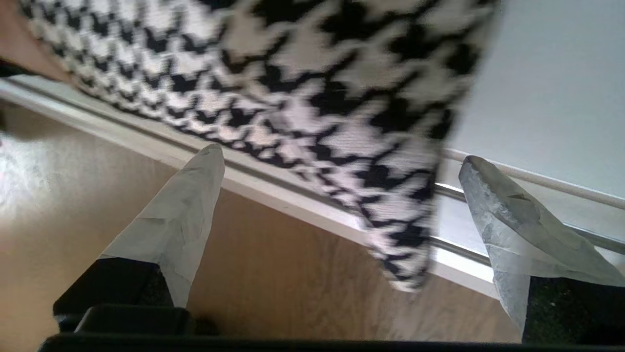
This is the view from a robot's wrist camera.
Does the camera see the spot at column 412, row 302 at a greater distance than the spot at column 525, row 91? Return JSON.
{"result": true}
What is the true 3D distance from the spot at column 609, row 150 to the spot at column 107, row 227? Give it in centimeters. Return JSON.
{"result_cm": 60.4}
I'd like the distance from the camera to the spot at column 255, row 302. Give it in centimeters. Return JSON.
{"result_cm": 42.6}
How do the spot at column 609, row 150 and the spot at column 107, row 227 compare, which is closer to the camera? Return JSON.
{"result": "spot at column 609, row 150"}
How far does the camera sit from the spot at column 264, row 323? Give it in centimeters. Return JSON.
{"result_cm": 43.2}
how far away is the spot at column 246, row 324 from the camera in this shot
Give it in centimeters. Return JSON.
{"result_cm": 44.6}
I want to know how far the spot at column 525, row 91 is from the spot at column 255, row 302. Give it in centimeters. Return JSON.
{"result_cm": 38.8}
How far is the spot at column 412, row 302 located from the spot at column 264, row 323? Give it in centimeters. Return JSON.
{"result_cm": 20.9}
